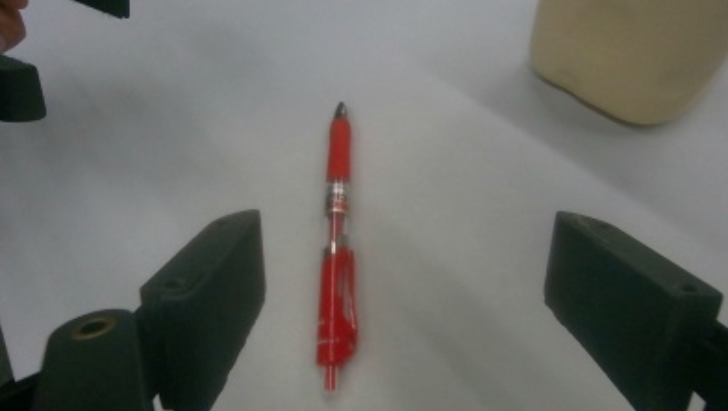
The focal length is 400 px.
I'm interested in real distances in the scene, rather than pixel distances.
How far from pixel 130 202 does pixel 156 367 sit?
0.580 feet

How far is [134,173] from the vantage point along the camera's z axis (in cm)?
22.7

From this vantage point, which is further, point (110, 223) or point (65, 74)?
point (65, 74)

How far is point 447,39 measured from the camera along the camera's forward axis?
252mm

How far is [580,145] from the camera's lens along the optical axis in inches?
7.88

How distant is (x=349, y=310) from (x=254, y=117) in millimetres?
133

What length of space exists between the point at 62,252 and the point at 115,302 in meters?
0.047

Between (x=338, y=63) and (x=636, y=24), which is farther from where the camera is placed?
(x=338, y=63)

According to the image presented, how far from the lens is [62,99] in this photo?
267mm

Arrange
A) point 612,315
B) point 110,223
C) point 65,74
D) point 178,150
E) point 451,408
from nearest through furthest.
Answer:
point 612,315 → point 451,408 → point 110,223 → point 178,150 → point 65,74

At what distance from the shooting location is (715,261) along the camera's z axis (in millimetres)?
163

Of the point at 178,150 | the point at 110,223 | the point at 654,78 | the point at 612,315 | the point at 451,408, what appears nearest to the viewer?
the point at 612,315

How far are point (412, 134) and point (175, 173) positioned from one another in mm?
132

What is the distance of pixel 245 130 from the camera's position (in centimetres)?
23.3

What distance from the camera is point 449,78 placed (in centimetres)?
23.5

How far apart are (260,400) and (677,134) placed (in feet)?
0.752

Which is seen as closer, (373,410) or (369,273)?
(373,410)

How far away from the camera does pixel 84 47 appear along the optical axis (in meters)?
0.294

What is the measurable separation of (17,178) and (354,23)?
0.743 ft

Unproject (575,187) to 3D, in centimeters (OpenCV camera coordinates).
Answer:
(10.0, -0.8, 18.9)

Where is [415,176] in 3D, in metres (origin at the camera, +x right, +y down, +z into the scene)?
(0.026, -0.014, 0.203)

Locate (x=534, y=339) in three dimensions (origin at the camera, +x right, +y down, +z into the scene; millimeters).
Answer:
(67, 53, 157)

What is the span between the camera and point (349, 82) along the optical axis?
9.59 inches
